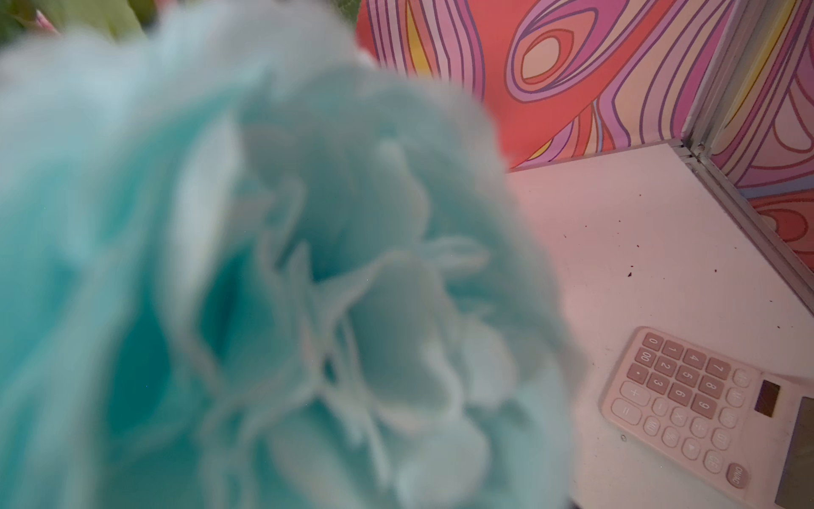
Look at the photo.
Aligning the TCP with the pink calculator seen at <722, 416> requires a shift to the right.
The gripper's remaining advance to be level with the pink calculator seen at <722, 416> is 116 mm.
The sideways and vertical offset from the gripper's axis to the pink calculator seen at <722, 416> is 307 mm right and 158 mm down.
